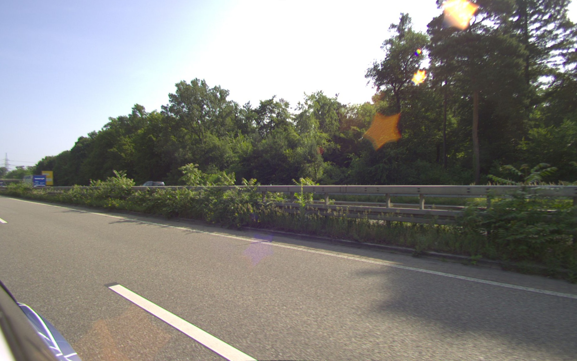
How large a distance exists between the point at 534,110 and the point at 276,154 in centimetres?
2936

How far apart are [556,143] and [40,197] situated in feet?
155

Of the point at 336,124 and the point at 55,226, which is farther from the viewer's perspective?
the point at 336,124

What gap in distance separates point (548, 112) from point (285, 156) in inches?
1245

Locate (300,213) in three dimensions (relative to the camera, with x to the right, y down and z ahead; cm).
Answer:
(50, 97, 890)

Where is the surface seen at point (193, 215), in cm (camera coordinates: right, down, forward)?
(-358, 136, 1183)

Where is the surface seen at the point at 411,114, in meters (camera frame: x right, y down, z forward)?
(14.35, -7.12, 33.71)

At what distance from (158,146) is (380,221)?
199 ft

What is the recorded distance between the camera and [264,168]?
43.9 metres

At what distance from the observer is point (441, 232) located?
20.4ft

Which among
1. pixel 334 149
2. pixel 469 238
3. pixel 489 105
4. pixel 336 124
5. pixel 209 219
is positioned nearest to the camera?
pixel 469 238

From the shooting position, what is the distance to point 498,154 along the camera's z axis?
3223 centimetres

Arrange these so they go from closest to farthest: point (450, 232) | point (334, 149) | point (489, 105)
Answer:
point (450, 232) < point (489, 105) < point (334, 149)

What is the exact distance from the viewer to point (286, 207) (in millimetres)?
9067

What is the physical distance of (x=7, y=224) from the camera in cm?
1201

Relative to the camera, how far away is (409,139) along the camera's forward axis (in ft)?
108

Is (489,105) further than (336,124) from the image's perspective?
No

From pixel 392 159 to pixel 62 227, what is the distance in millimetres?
30224

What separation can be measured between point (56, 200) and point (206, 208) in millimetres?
21469

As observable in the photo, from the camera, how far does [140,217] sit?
14197mm

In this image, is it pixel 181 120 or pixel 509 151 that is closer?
pixel 509 151

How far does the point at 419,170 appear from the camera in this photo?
31264 mm

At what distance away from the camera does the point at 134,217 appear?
14425 millimetres
